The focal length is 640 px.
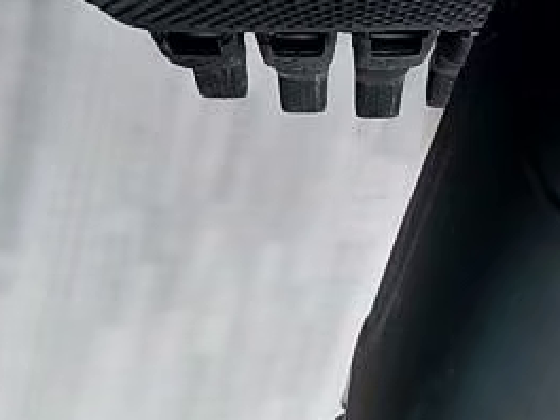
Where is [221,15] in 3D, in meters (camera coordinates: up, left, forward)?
(0.030, 0.009, 0.099)

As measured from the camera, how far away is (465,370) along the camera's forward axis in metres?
0.067

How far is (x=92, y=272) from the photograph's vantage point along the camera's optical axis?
87.1 cm

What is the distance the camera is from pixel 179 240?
0.960 metres

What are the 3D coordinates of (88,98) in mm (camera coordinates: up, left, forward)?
(129, 218, 754)

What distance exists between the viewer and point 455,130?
66 mm

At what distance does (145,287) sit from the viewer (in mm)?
951

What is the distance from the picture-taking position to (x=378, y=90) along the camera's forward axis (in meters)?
0.172

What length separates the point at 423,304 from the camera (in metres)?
0.070

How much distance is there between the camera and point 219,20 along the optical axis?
3.99 inches

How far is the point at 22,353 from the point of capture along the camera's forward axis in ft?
2.775

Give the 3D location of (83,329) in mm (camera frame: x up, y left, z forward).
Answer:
(-156, 256, 901)
